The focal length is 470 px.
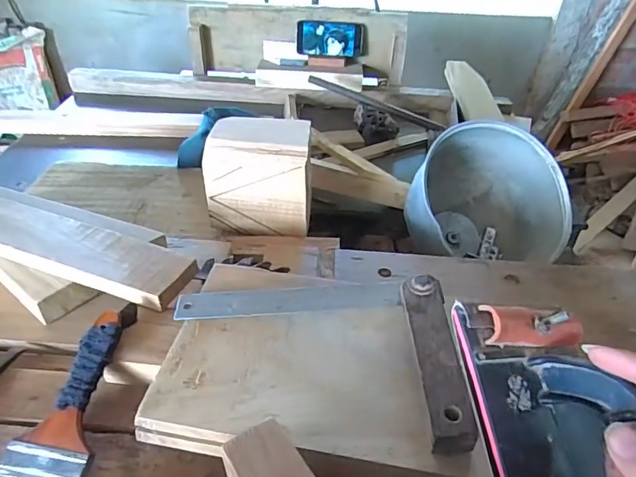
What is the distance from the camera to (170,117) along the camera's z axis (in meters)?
1.213

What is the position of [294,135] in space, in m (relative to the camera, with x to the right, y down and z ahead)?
(-0.033, -0.141, 0.637)

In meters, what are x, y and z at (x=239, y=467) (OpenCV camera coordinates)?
(-0.045, 0.132, 0.269)

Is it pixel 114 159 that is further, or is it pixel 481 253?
pixel 114 159

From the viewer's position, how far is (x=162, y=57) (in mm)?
2580

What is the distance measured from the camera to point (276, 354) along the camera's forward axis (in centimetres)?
40.5

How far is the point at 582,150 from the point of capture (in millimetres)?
2240

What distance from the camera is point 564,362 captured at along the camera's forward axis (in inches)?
10.33

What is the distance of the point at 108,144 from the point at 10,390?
0.730 meters

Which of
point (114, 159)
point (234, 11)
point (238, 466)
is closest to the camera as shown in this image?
point (238, 466)

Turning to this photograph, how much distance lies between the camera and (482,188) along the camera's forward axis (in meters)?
0.833

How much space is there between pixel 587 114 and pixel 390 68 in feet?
5.464

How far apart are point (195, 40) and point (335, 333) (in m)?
1.065

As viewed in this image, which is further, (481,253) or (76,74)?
(76,74)

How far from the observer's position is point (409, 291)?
421 millimetres

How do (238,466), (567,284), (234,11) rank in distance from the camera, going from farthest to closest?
(234,11)
(567,284)
(238,466)

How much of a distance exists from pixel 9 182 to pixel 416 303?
2.724 ft

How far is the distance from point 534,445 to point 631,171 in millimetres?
2617

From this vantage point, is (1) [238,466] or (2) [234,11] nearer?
(1) [238,466]

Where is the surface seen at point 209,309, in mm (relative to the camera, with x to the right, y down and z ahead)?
(-101, 67, 436)

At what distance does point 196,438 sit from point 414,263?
369 millimetres

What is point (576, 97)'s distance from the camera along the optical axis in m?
2.516

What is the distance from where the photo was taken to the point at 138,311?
0.483 meters
